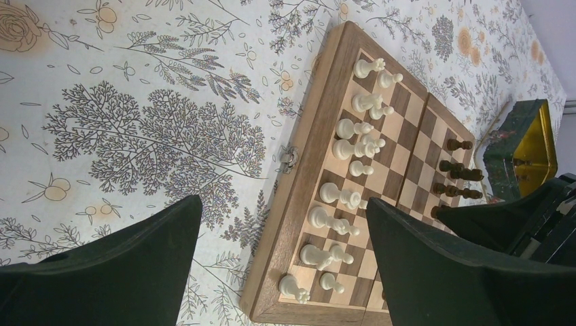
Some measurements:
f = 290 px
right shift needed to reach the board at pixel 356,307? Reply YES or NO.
YES
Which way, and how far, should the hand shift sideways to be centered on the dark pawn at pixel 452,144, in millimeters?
right by 220
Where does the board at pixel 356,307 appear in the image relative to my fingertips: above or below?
below
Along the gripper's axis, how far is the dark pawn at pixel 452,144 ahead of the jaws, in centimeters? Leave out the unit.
19.0
